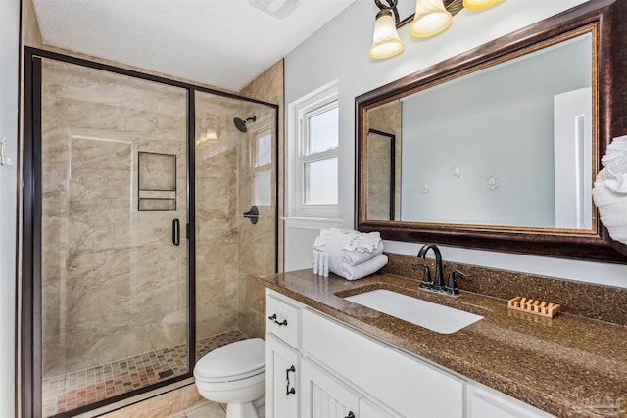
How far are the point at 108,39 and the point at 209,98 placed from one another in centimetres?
76

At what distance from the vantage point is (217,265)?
257cm

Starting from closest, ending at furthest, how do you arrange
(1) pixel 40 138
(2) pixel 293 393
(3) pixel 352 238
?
(2) pixel 293 393
(3) pixel 352 238
(1) pixel 40 138

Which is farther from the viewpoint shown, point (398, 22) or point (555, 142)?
point (398, 22)

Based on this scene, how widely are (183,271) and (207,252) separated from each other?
235mm

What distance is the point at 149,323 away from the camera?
2.43m

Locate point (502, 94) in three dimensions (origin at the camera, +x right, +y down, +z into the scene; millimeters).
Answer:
(685, -416, 1129)

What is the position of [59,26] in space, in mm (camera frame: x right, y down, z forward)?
(-1622, -1162, 1983)

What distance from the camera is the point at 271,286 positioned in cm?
133

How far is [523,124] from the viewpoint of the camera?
107 cm

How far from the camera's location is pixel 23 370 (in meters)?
1.61

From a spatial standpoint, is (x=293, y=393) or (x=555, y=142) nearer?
(x=555, y=142)

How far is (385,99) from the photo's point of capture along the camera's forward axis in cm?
153

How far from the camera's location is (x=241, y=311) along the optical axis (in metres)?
2.64

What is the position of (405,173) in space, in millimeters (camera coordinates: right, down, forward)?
(434, -167, 1473)

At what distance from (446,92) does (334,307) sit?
993 millimetres

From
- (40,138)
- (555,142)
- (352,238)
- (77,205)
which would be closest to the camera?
(555,142)

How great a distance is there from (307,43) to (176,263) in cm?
186

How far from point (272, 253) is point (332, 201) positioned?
2.41 ft

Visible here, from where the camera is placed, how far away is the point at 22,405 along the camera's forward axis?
159cm

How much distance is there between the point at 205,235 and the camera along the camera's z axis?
8.05 ft

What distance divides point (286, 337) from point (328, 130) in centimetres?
129

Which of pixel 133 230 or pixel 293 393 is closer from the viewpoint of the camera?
pixel 293 393
